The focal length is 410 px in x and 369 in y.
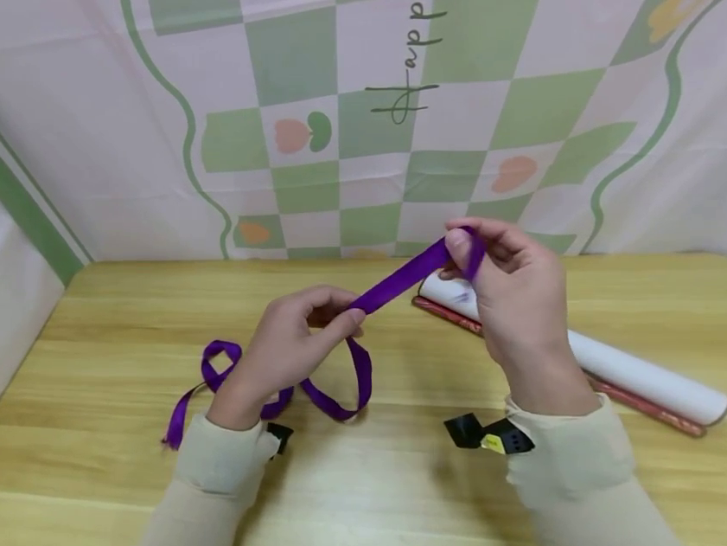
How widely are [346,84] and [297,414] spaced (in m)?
0.411

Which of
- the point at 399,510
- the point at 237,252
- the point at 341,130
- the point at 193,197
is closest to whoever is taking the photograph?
the point at 399,510

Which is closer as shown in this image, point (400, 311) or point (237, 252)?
point (400, 311)

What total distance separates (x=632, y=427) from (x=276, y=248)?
1.617 ft

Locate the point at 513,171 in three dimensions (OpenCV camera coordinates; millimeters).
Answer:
(174, -135, 552)

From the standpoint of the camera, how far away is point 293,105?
0.447m

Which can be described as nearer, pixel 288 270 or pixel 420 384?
pixel 420 384

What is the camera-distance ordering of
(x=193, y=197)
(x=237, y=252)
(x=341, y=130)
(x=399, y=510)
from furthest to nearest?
(x=237, y=252), (x=193, y=197), (x=341, y=130), (x=399, y=510)

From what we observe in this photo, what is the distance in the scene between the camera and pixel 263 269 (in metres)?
0.665

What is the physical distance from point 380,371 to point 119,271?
46.4cm

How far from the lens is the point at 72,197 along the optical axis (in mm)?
530

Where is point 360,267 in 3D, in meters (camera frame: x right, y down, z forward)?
(-0.006, -0.010, 0.671)

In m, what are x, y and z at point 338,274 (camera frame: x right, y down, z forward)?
(-0.040, 0.003, 0.660)

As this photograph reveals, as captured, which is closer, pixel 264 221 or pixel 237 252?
pixel 264 221

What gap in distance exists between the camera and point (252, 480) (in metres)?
0.328

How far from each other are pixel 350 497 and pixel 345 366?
0.545 ft

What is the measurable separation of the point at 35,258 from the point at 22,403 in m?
0.226

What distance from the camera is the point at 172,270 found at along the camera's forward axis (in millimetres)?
649

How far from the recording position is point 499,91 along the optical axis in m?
0.462

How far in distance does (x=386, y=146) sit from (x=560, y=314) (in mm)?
284

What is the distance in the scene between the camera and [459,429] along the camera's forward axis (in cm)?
37.4

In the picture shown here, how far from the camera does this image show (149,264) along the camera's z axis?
0.658m

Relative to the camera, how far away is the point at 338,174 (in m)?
0.533
